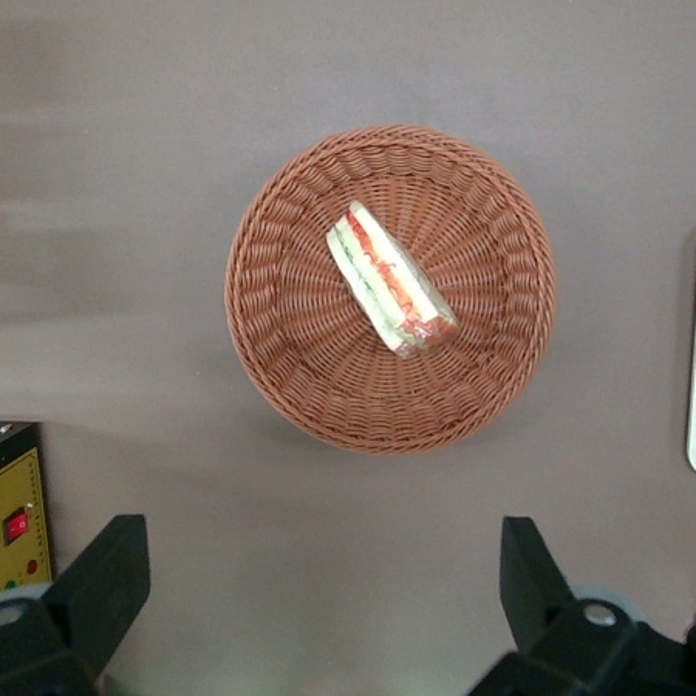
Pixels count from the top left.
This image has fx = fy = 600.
[request] Could you tell me whether the basket near (283, 356) would fit into a gap 600 millimetres wide? Reply YES or NO.
[reply] YES
[request] Report the depth value at the sandwich near (388, 280). (in millimeters) Leave out the unit.
[reply] 481
[request] distance camera the basket near (283, 356)
(in millimeters) Leave out the unit.
[reply] 578
